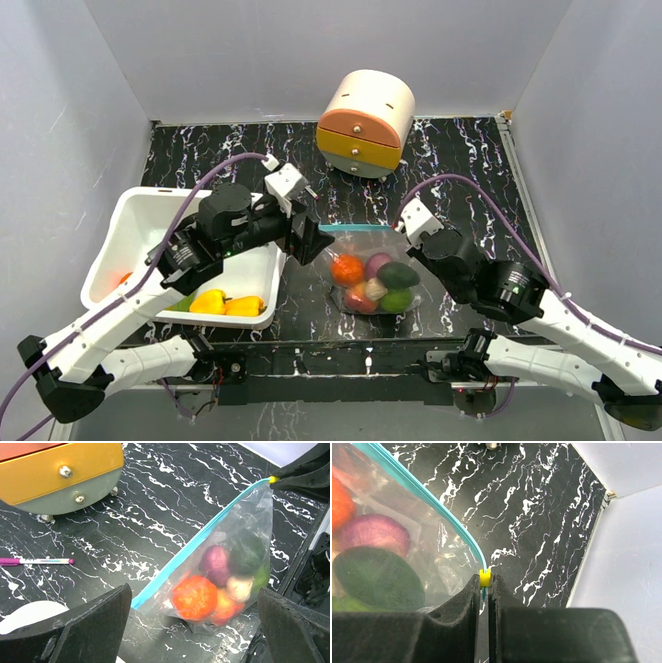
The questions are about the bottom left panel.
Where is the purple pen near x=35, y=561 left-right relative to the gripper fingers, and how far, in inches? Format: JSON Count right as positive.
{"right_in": -12.8}
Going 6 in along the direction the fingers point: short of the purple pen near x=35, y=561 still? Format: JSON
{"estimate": true}
